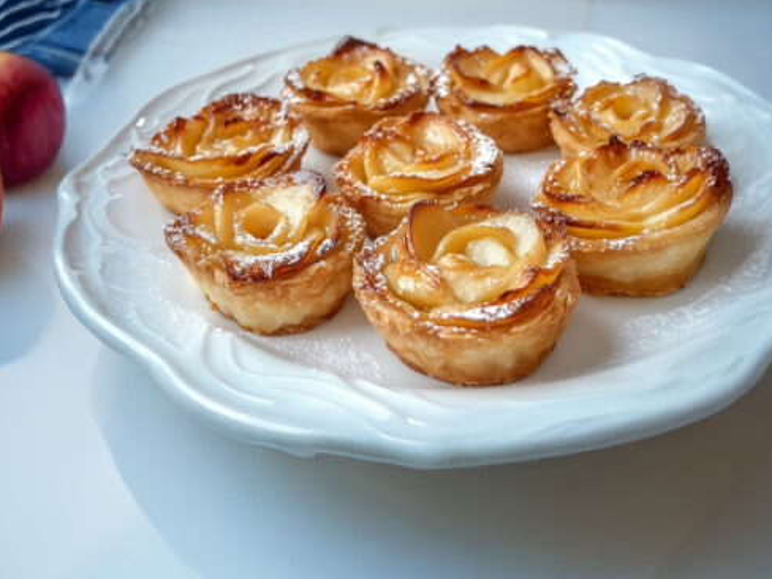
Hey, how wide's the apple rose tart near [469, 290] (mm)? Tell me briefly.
Around 79 millimeters, I'd say.
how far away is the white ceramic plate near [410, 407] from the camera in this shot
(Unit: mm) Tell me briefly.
Approximately 529 millimeters.
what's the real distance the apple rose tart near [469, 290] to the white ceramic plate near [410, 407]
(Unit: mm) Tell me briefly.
It comes to 52 millimeters.
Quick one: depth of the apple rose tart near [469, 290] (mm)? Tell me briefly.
The apple rose tart near [469, 290] sits about 559 millimeters away.
